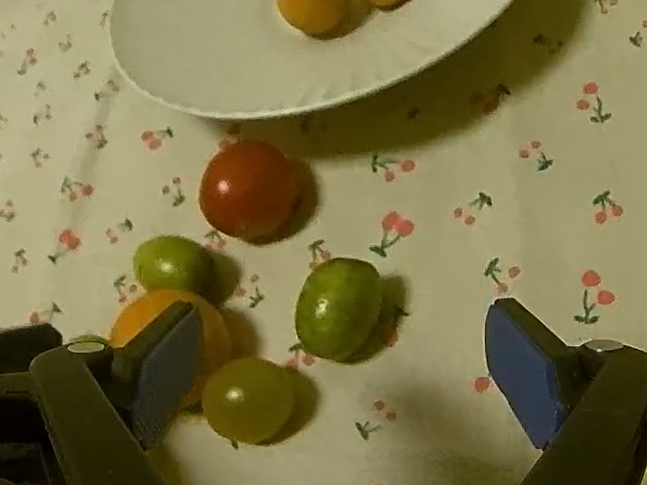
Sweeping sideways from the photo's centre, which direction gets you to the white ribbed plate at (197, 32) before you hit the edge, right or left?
Left.

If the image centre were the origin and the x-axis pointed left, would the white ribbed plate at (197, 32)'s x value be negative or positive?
Positive.

